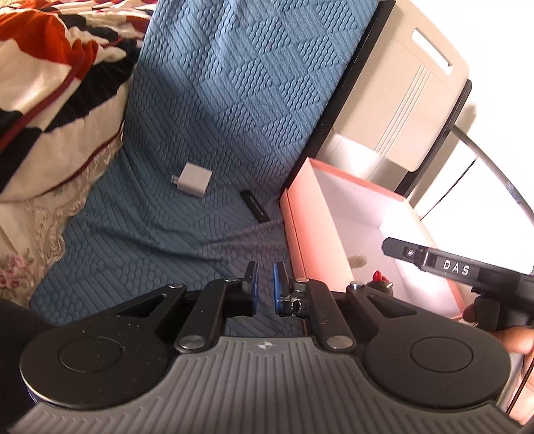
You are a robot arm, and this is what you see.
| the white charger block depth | 437 millimetres. |
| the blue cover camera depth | 414 millimetres. |
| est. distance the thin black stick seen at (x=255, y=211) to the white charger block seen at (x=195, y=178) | 129 millimetres. |
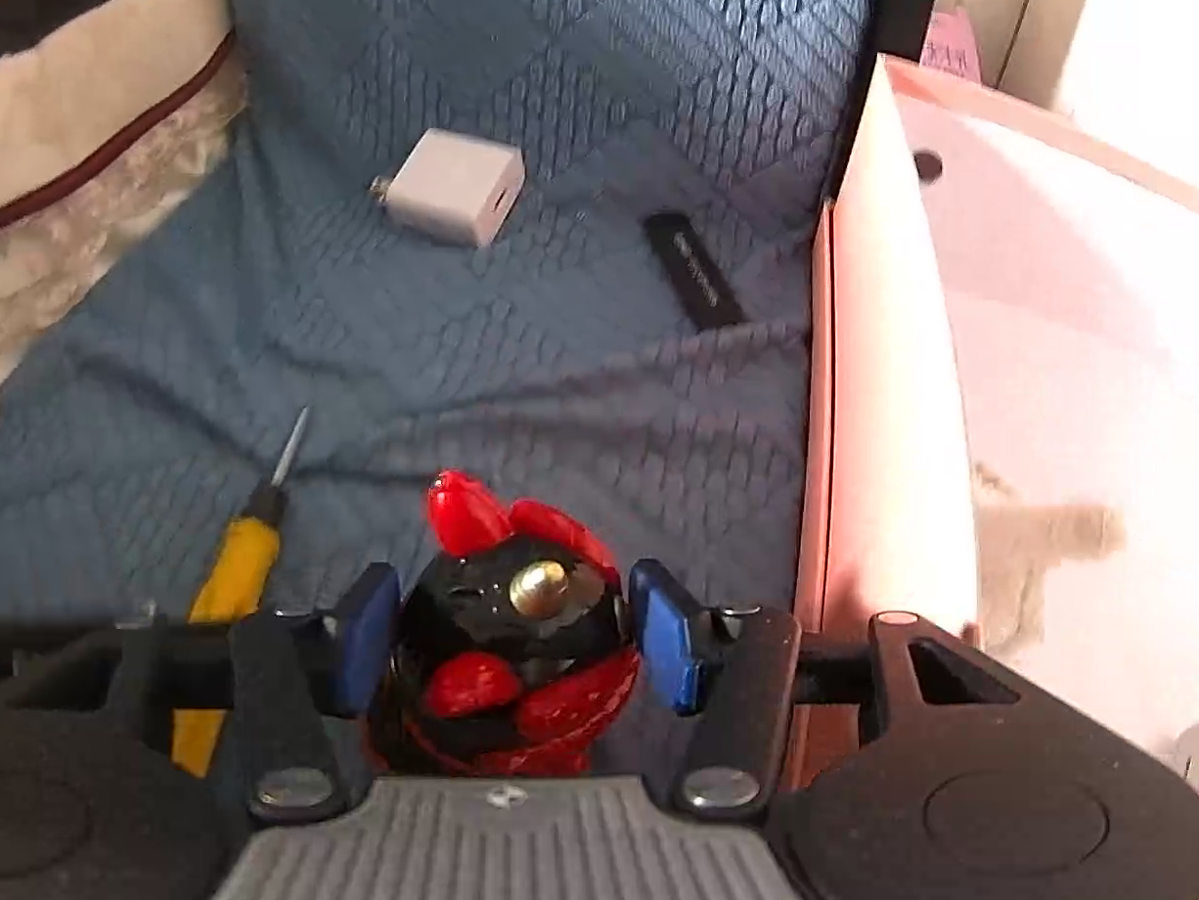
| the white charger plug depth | 331 millimetres. |
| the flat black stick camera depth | 338 millimetres. |
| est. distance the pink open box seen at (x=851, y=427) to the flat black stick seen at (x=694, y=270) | 140 millimetres. |
